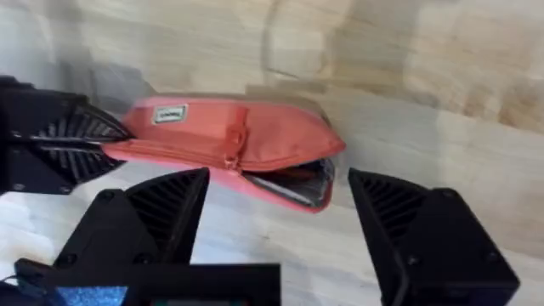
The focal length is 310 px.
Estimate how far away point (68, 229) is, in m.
0.461
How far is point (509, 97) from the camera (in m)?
0.290
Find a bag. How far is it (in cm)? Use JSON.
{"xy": [265, 144], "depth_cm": 27.1}
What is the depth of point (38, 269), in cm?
49.2
